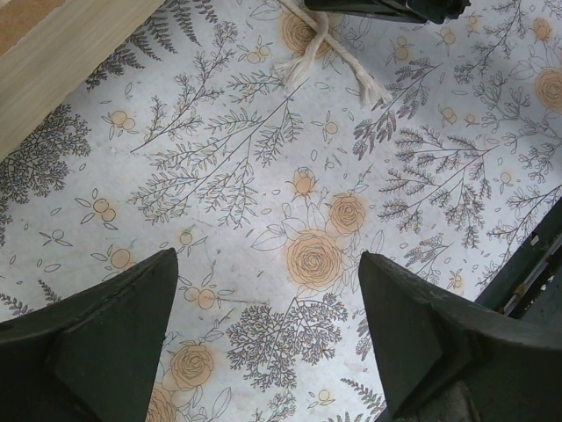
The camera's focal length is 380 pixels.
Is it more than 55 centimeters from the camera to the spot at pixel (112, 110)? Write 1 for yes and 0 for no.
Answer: 0
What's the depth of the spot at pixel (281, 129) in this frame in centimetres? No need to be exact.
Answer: 27 centimeters.
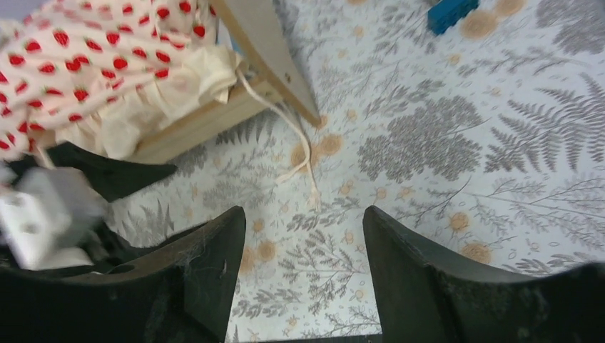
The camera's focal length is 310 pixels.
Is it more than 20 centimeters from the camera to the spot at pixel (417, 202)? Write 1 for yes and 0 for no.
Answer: 1
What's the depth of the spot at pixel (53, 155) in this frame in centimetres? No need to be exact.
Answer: 24 centimeters.
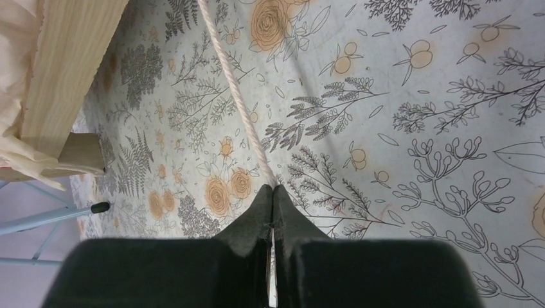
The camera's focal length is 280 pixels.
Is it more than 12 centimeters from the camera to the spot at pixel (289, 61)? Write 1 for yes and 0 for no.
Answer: 1
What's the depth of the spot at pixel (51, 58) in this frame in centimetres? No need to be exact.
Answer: 24 centimeters.
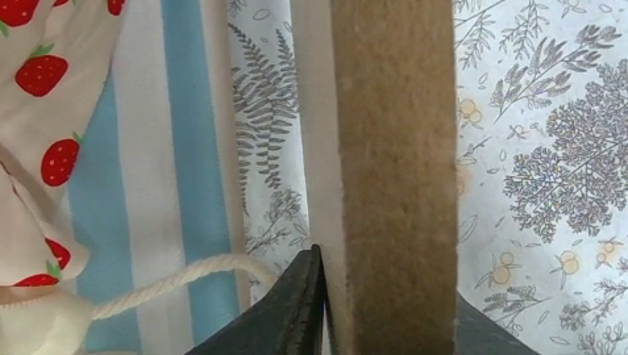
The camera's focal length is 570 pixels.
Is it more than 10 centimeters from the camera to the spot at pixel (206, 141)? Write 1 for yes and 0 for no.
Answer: 1
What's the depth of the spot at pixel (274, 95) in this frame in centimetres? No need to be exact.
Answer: 34 centimeters.
